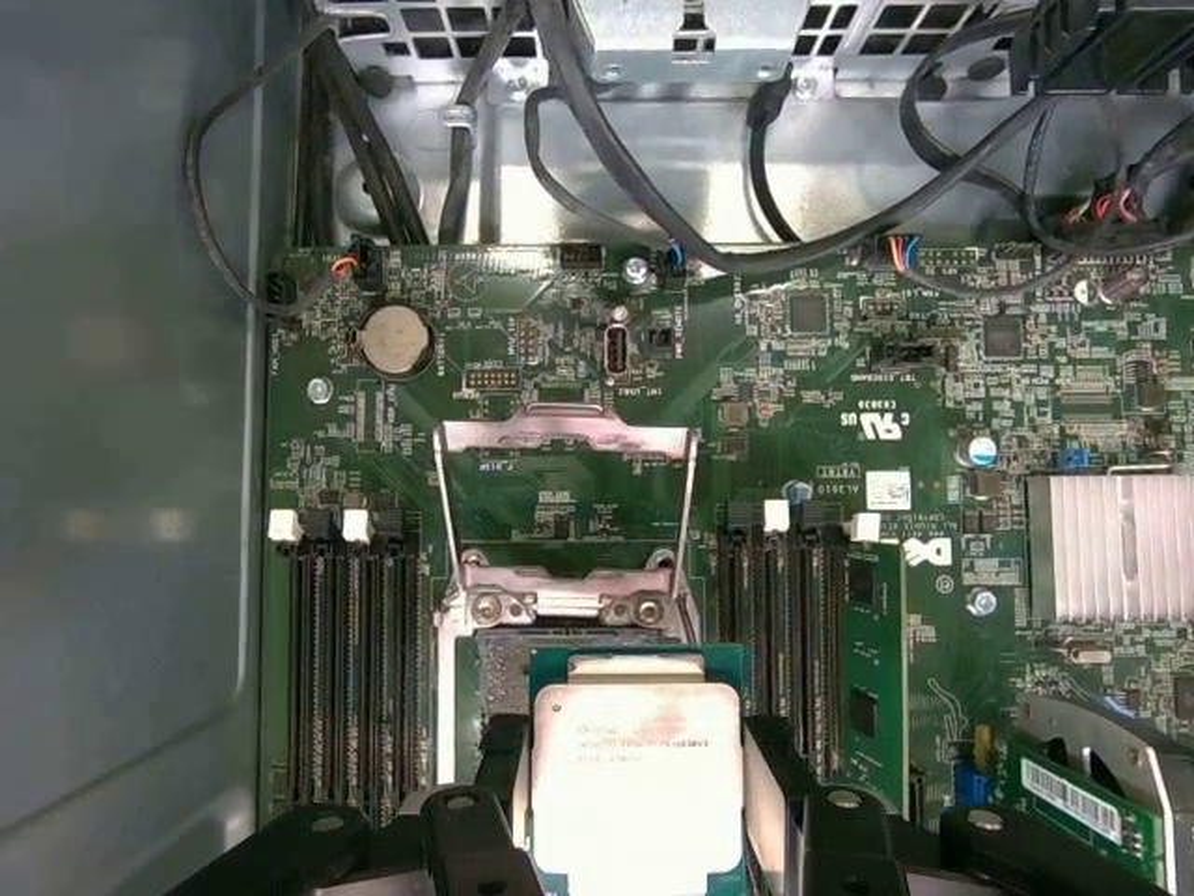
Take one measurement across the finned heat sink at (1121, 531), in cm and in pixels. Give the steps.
Actual size ≈ 4.0 cm
Opposite edges: (1121, 476), (1121, 620)
Size in pixels = 620 - 476 = 144 px
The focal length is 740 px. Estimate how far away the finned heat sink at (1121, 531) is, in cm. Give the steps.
Depth = focal length * actual size / size in pixels = 740 * 4.0 / 144 = 20.6 cm
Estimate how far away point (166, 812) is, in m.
0.174
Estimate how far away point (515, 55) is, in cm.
23.0
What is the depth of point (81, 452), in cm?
14.5
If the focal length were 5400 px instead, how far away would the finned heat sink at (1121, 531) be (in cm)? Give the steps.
Depth = focal length * actual size / size in pixels = 5400 * 4.0 / 144 = 150.0 cm
